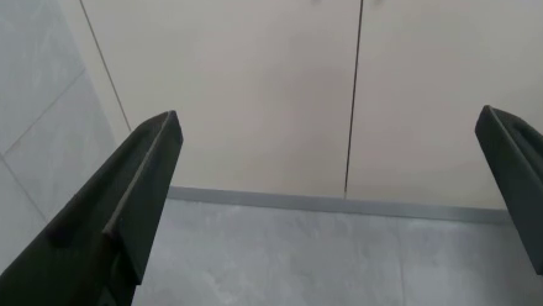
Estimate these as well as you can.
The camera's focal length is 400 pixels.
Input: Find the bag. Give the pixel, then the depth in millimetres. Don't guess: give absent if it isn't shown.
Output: absent
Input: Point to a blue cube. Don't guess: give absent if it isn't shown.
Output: absent
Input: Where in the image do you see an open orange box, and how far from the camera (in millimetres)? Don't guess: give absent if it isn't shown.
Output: absent
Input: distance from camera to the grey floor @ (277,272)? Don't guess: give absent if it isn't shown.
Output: 845 millimeters
